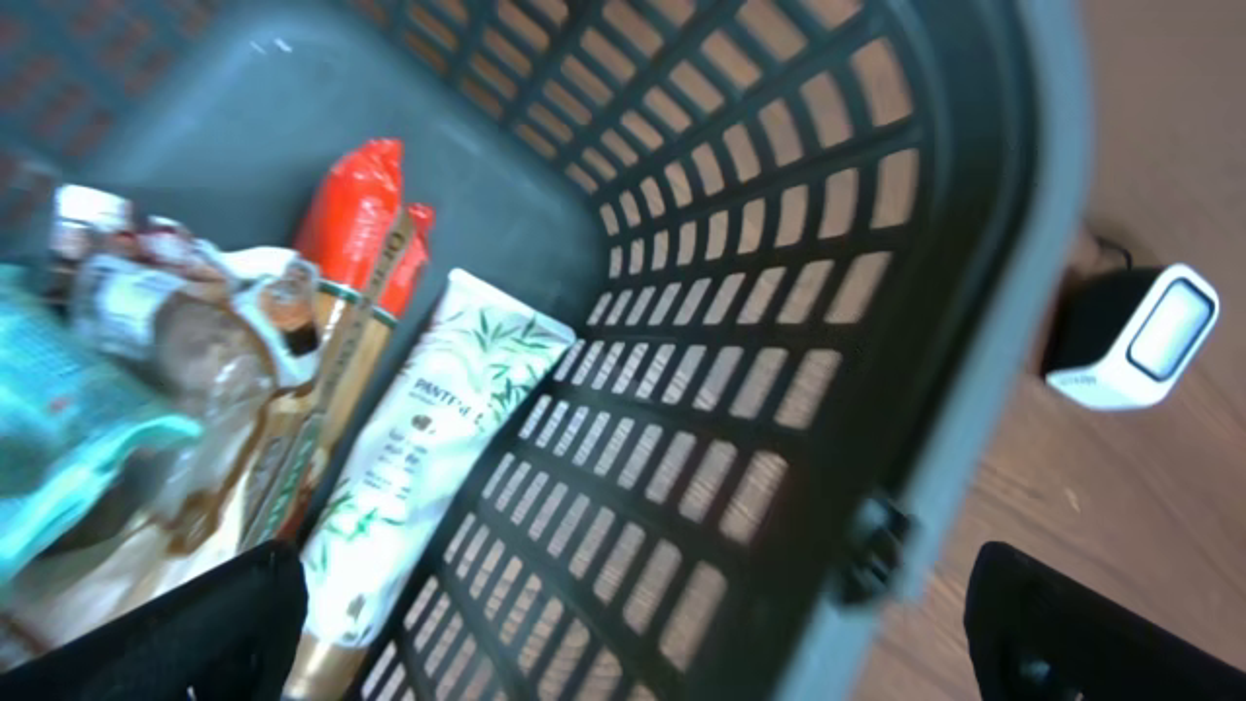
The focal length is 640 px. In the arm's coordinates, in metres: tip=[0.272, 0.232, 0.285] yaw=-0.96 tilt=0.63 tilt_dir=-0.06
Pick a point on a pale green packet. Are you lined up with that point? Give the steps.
Pale green packet: at (84, 417)
Going straight down, the gripper lands at: (428, 433)
Offset right in the image ≈ -0.123 m
Offset up in the image ≈ 0.013 m
Image right, in the arm's axes = (cos(yaw), sin(yaw)) = (cos(-0.96), sin(-0.96)) = (0.574, -0.819)
Image up, in the arm's axes = (-sin(yaw), cos(yaw)) = (0.819, 0.574)
Move = offset right · image right + offset up · image up = -0.123 · (0.574, -0.819) + 0.013 · (0.819, 0.574) = (-0.060, 0.108) m
Goal = tip + move = (0.272, 0.232) + (-0.060, 0.108) = (0.212, 0.340) m
Distance to move = √((-0.060)² + 0.108²) = 0.124 m
Lined up (within 0.02 m)? 0.124 ≥ 0.02, so no
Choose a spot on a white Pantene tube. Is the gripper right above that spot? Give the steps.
White Pantene tube: at (491, 347)
Going straight down, the gripper lands at: (428, 433)
Offset right in the image ≈ 0.031 m
Offset up in the image ≈ 0.042 m
Image right, in the arm's axes = (cos(yaw), sin(yaw)) = (cos(-0.96), sin(-0.96)) = (0.574, -0.819)
Image up, in the arm's axes = (-sin(yaw), cos(yaw)) = (0.819, 0.574)
Move = offset right · image right + offset up · image up = 0.031 · (0.574, -0.819) + 0.042 · (0.819, 0.574) = (0.052, -0.001) m
Goal = tip + move = (0.272, 0.232) + (0.052, -0.001) = (0.324, 0.231) m
Distance to move = √(0.052² + (-0.001)²) = 0.052 m
Lined up (within 0.02 m)? 0.052 ≥ 0.02, so no
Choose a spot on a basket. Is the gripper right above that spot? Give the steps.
Basket: at (764, 184)
Going straight down, the gripper lands at: (428, 433)
Offset right in the image ≈ 0.114 m
Offset up in the image ≈ 0.106 m
Image right, in the arm's axes = (cos(yaw), sin(yaw)) = (cos(-0.96), sin(-0.96)) = (0.574, -0.819)
Image up, in the arm's axes = (-sin(yaw), cos(yaw)) = (0.819, 0.574)
Move = offset right · image right + offset up · image up = 0.114 · (0.574, -0.819) + 0.106 · (0.819, 0.574) = (0.152, -0.033) m
Goal = tip + move = (0.272, 0.232) + (0.152, -0.033) = (0.424, 0.199) m
Distance to move = √(0.152² + (-0.033)²) = 0.156 m
Lined up (within 0.02 m)? 0.156 ≥ 0.02, so no
